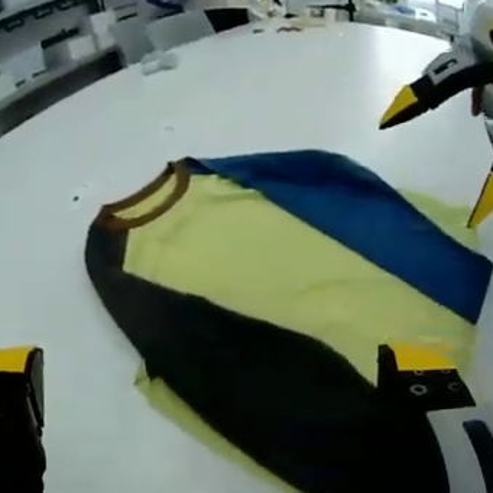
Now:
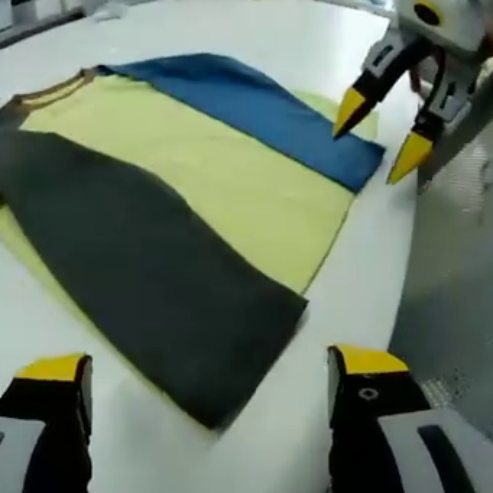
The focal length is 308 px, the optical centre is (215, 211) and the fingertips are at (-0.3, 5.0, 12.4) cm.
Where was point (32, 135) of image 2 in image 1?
[168, 294]
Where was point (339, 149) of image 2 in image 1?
[460, 275]
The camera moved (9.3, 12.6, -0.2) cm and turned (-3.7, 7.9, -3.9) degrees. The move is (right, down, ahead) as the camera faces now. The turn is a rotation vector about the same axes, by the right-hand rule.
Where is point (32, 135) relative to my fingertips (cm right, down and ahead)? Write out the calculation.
Match in image 1: (168, 294)
Lens distortion: too large to triangulate
Depth by eye ≈ 26.4 cm
Right of the camera ≈ -18.5 cm
Down from the camera ≈ -7.7 cm
Offset = (right, down, depth) − fingertips = (-18.5, -7.7, 26.4) − (-0.3, 5.0, 12.4) = (-18.2, -12.7, 14.0) cm
Is that point where the fingertips would close? no
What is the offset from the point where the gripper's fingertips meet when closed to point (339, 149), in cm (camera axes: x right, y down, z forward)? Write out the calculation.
Match in image 1: (460, 275)
Lens distortion: too large to triangulate
Depth by eye ≈ 27.8 cm
Right of the camera ≈ 12.0 cm
Down from the camera ≈ -6.0 cm
Offset = (right, down, depth) − fingertips = (12.0, -6.0, 27.8) − (-0.3, 5.0, 12.4) = (12.3, -11.0, 15.4) cm
Is that point where the fingertips would close? no
